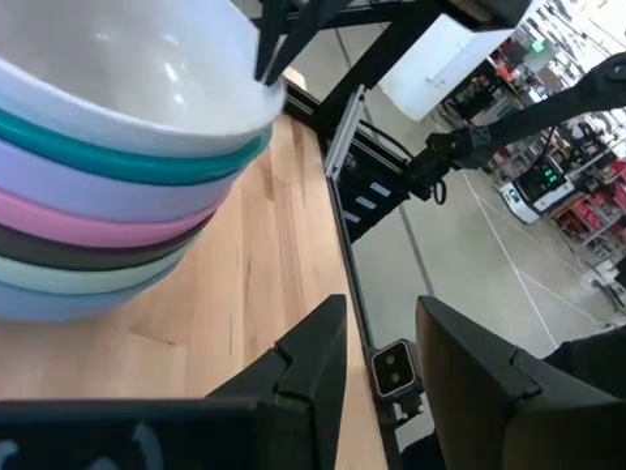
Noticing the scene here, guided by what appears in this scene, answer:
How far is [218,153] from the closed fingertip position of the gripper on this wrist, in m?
0.10

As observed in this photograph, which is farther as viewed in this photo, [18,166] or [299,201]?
[299,201]

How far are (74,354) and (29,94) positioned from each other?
18.0cm

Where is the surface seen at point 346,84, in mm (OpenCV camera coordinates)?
(52, -229, 643)

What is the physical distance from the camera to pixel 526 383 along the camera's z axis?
0.06 m

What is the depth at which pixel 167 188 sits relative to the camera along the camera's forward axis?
16.6cm

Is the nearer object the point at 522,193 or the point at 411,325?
the point at 411,325

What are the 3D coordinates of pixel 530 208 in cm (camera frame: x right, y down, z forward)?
(260.4, -32.1, 487.5)

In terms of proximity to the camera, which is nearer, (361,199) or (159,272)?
(159,272)

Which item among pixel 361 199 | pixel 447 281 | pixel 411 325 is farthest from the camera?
pixel 447 281

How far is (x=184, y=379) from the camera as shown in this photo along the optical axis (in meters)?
0.29

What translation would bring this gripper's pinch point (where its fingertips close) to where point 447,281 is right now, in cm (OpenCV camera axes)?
(89.8, 29.4, 269.2)

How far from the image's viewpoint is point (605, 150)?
4448 millimetres

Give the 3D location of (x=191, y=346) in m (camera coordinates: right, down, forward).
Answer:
(-0.087, 0.081, 0.310)

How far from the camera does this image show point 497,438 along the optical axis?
0.197 feet

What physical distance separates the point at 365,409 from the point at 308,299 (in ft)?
0.38

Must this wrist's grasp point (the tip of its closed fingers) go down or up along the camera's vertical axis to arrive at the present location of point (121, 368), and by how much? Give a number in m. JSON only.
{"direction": "down", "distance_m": 0.063}

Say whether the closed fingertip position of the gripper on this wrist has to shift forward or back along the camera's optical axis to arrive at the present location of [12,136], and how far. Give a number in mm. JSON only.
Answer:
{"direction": "forward", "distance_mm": 30}

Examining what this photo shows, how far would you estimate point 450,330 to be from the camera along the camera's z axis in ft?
0.27

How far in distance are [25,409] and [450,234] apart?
3525 millimetres

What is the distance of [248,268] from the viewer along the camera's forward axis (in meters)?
0.40

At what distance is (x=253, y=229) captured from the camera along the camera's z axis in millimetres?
437

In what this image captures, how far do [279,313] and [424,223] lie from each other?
290.4 centimetres

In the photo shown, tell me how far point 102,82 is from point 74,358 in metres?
0.16

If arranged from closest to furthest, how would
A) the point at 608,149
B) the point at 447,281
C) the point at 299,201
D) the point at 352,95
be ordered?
the point at 299,201 → the point at 352,95 → the point at 447,281 → the point at 608,149

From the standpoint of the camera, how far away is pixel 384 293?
2.21 metres

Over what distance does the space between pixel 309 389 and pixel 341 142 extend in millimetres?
600
